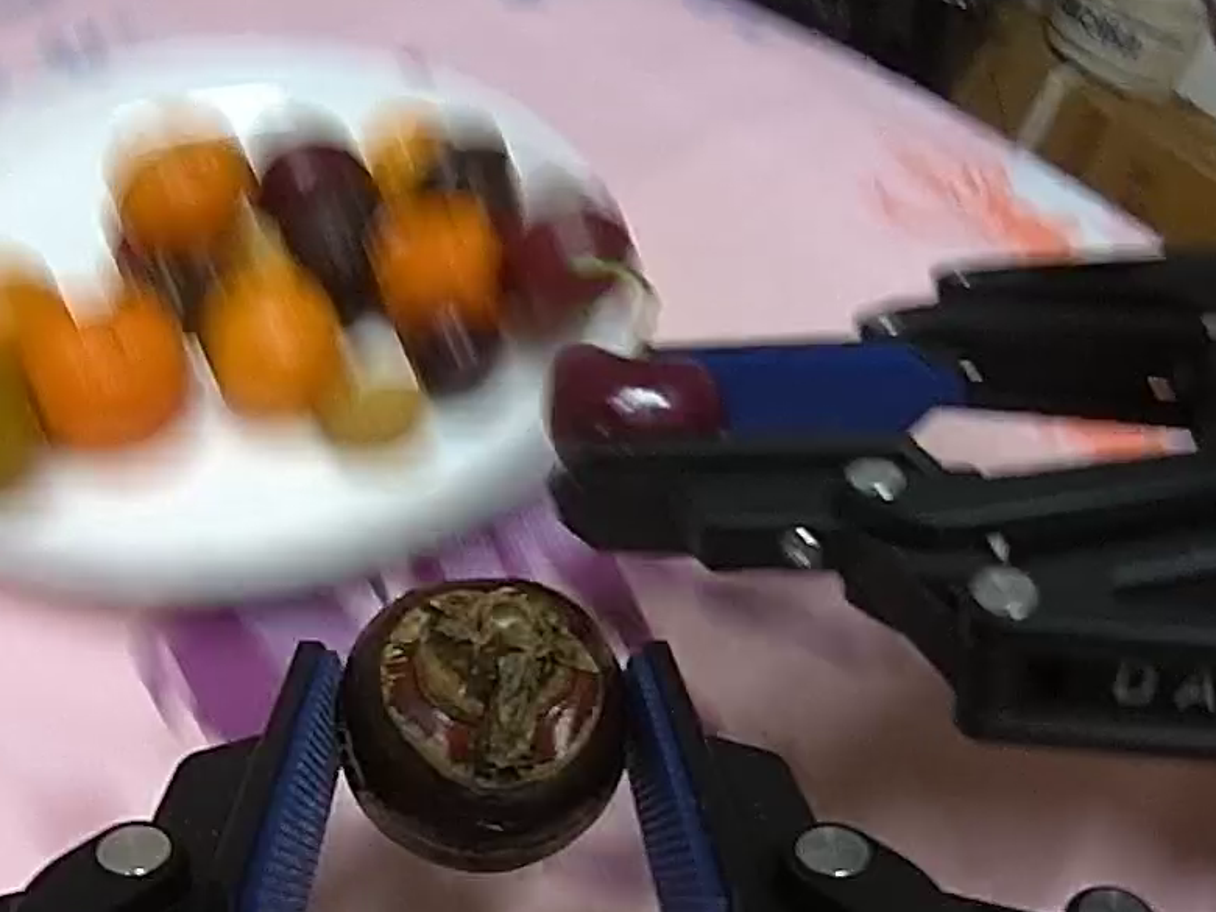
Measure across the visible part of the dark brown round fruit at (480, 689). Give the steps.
True span ≈ 3.5 cm
Edge pixels: (473, 582), (493, 870)
Span in the image = √((493 - 473)² + (870 - 582)²) = 289 px
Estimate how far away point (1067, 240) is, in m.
0.381
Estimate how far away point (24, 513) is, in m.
0.225
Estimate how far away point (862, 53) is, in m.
0.996
